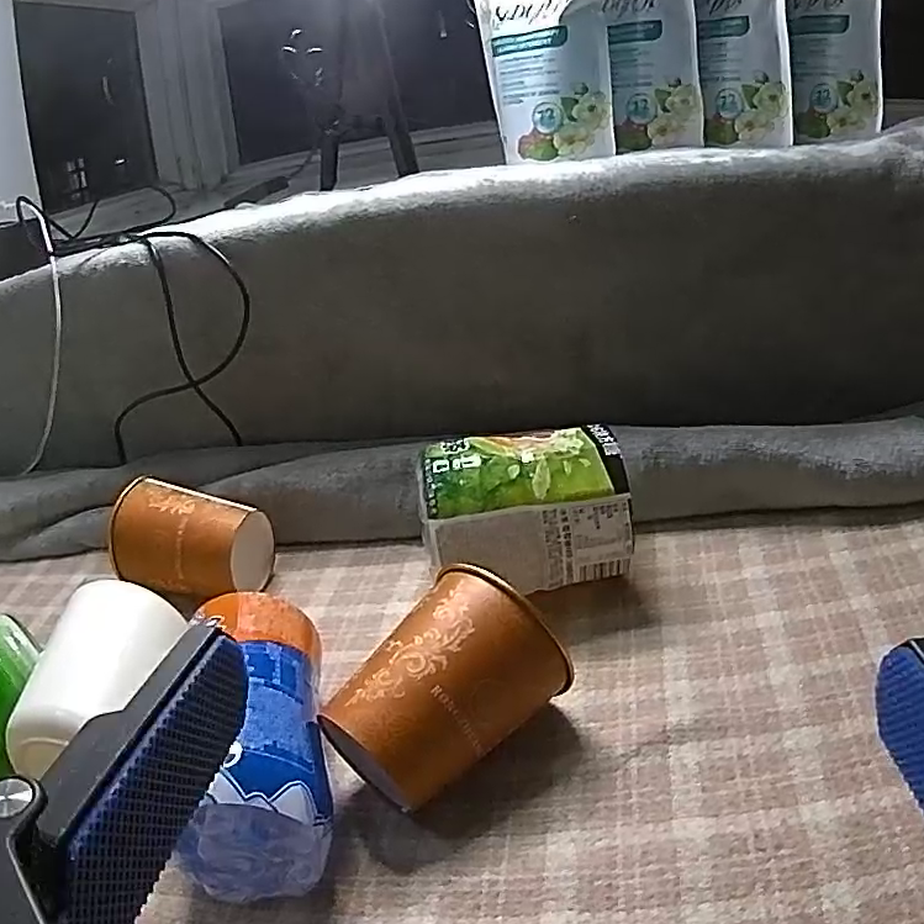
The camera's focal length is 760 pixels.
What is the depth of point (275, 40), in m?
1.10
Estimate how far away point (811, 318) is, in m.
0.44
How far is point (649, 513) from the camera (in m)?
0.44
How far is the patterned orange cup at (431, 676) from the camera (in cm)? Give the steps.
Physical size ≈ 5.8 cm
Edges: (390, 635), (498, 743)
Size in pixels = √((498 − 390)² + (743 − 635)²) = 153 px
Distance = focal length × physical size / size in pixels = 760 × 5.8 / 153 = 28.8 cm
